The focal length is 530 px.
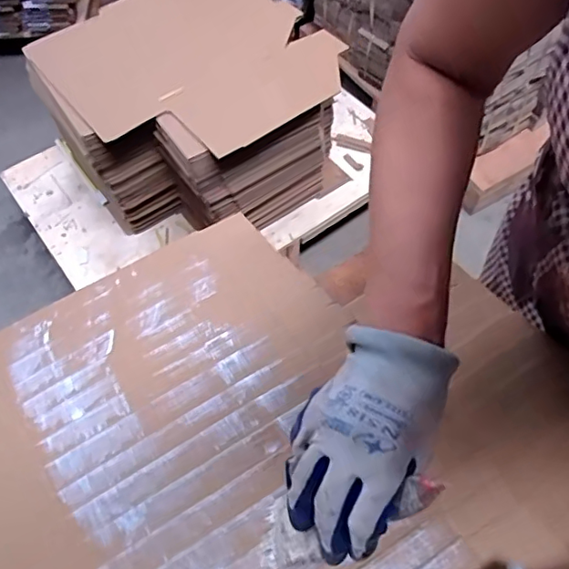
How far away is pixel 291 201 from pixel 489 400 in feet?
3.283

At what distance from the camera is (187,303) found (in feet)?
1.874

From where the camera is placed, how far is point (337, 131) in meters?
1.653

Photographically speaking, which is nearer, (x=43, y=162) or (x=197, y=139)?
(x=197, y=139)

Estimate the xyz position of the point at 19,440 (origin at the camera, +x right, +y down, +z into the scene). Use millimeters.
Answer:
(-265, 156, 519)

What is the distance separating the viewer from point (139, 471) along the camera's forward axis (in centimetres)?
45.1

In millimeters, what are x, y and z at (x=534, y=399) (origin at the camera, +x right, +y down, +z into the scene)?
(227, 105, 495)

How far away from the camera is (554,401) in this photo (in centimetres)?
49.6

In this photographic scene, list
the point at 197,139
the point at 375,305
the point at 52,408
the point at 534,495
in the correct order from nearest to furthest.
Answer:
the point at 375,305
the point at 534,495
the point at 52,408
the point at 197,139

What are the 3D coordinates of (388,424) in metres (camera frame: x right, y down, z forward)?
(0.062, 0.083, 0.318)

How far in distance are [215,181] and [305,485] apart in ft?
2.991

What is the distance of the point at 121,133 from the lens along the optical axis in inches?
44.09

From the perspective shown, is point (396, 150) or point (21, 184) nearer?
point (396, 150)

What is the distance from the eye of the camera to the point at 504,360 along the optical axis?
1.715 feet

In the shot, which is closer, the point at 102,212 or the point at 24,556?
the point at 24,556

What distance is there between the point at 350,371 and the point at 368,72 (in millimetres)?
1545

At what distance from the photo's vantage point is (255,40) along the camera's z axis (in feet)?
4.151

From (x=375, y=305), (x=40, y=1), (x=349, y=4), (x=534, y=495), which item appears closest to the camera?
(x=375, y=305)

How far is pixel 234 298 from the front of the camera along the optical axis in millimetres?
568

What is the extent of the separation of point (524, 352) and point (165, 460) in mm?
353

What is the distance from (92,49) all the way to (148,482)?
1.131 m

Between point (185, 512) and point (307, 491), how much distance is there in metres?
0.139

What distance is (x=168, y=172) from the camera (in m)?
1.312
